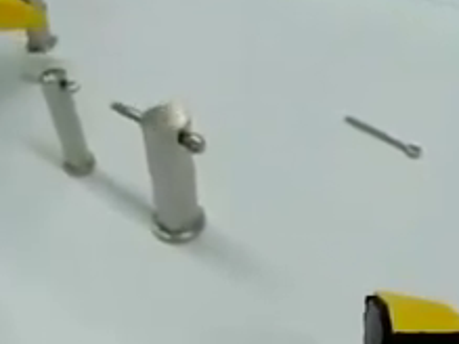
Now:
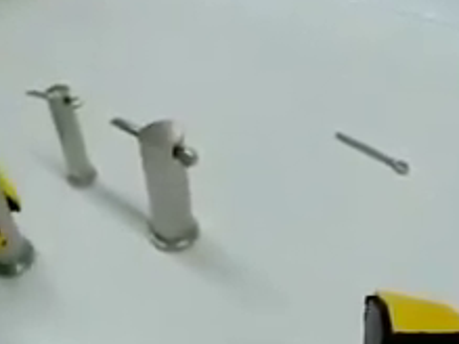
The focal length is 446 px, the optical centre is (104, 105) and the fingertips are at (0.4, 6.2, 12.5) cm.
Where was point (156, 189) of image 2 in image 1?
[160, 178]
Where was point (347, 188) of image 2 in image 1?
[357, 173]
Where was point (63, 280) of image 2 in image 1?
[64, 272]
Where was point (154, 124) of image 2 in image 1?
[156, 108]
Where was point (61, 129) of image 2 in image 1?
[57, 114]
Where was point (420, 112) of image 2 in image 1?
[427, 94]
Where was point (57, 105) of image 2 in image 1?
[52, 90]
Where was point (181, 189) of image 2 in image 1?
[187, 178]
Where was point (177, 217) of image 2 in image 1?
[182, 207]
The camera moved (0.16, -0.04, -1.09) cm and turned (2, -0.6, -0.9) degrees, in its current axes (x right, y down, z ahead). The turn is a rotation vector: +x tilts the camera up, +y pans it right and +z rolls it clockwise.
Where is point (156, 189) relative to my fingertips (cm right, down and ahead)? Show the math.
In image 1: (160, 178)
Lens distortion: small
Without the rotation = (160, 178) rotated by (-2, 0.6, 0.9) degrees = (164, 195)
Parallax in x = 164 - 156 = 8 px, too small to triangulate
Estimated depth ≈ 19.6 cm
Right of the camera = (x - centre x) * depth / focal length = (156 - 104) * 19.6 / 446 = 2.3 cm
Down from the camera = (y - centre y) * depth / focal length = (189 - 105) * 19.6 / 446 = 3.7 cm
From the fingertips = (right, down, depth) - fingertips = (2.3, 3.7, 19.6) - (0.4, 6.2, 12.5) = (1.9, -2.5, 7.1) cm
Is that point where the fingertips would close? no
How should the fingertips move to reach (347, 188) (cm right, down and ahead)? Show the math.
In image 1: (357, 173)
Lens distortion: large, but it has little effect on this depth
Without the rotation = (357, 173) rotated by (-2, 0.6, 0.9) degrees = (364, 194)
Parallax in x = 364 - 347 = 17 px
Pixels from centre = 364 - 104 = 260 px
Depth = (focal length * move right - pixels from centre * move ahead) / parallax = (446 * 0.16 - 260 * (-1.09)) / 17 = (71.36 - (-283.4)) / 17 = 354.76 / 17 = 20.9 cm
Right of the camera ≈ 13.0 cm
Down from the camera ≈ 4.4 cm
From the fingertips = (right, down, depth) - fingertips = (13.0, 4.4, 20.9) - (0.4, 6.2, 12.5) = (12.6, -1.8, 8.4) cm
Is that point where the fingertips would close? no
